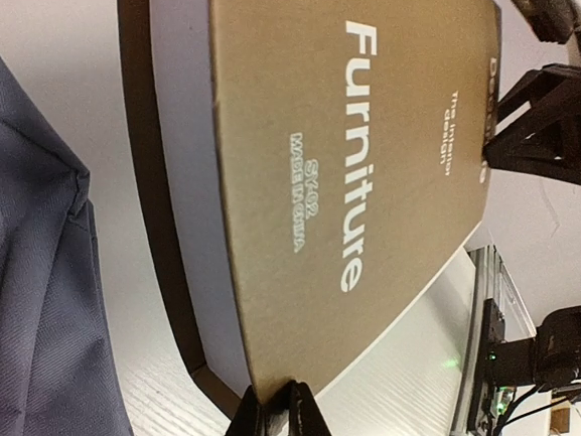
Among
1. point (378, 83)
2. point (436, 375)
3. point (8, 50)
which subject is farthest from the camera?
point (436, 375)

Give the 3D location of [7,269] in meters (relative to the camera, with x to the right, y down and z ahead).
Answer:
(-0.107, 0.019, 0.098)

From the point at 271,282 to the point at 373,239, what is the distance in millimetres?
40

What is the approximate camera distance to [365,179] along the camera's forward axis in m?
0.09

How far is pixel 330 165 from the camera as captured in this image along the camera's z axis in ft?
0.25

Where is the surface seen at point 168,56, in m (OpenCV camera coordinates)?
(-0.024, -0.032, 0.059)

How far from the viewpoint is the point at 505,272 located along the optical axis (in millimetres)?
498

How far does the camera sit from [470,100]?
141 millimetres

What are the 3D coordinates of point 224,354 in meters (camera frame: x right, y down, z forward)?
(-0.017, 0.036, 0.084)

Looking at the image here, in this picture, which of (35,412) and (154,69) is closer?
(154,69)

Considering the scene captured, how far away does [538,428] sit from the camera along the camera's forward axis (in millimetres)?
513

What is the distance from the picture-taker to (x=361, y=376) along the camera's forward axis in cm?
24.8

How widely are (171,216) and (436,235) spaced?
11.4 cm

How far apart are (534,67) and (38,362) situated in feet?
1.58

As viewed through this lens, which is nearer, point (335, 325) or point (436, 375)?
point (335, 325)

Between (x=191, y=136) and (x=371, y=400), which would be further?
(x=371, y=400)

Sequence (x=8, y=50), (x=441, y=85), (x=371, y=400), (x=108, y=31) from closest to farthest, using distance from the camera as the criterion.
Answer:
(x=441, y=85) < (x=8, y=50) < (x=108, y=31) < (x=371, y=400)

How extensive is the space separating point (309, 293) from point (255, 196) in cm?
3.2

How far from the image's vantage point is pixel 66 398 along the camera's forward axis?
106mm

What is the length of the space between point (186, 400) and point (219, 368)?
94 mm

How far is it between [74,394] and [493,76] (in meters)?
0.27

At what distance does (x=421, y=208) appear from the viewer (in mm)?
122

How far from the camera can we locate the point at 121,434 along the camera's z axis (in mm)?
116
